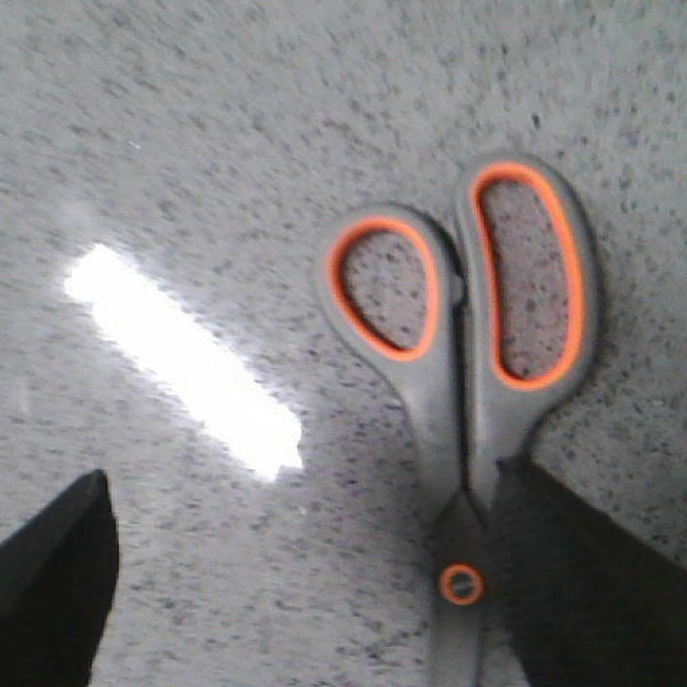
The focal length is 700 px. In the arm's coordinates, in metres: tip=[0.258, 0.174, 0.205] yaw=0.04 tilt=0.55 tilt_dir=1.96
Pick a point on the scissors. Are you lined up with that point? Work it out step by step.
Scissors: pixel (475, 414)
Going straight down, the gripper lands at: (374, 482)
Offset right in the image ≈ 0.030 m
Offset up in the image ≈ 0.019 m
Image right, in the arm's axes = (cos(yaw), sin(yaw)) = (cos(0.04), sin(0.04)) = (0.999, 0.040)
Image up, in the arm's axes = (-sin(yaw), cos(yaw)) = (-0.040, 0.999)
Move = offset right × image right + offset up × image up = 0.030 × (0.999, 0.040) + 0.019 × (-0.040, 0.999) = (0.029, 0.020) m
New position = tip + move = (0.258, 0.174) + (0.029, 0.020) = (0.287, 0.194) m
Distance to move = √(0.029² + 0.020²) = 0.035 m
Lined up (within 0.02 m)? 0.035 ≥ 0.02, so no
